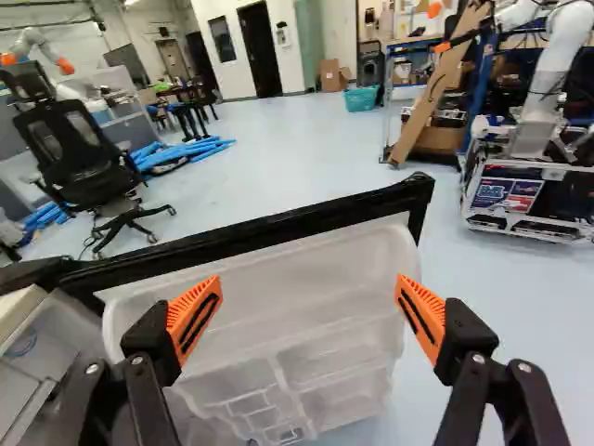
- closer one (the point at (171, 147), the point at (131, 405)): The point at (131, 405).
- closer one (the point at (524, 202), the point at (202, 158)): The point at (524, 202).
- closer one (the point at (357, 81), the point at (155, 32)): The point at (357, 81).
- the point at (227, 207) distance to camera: 1.92 metres.
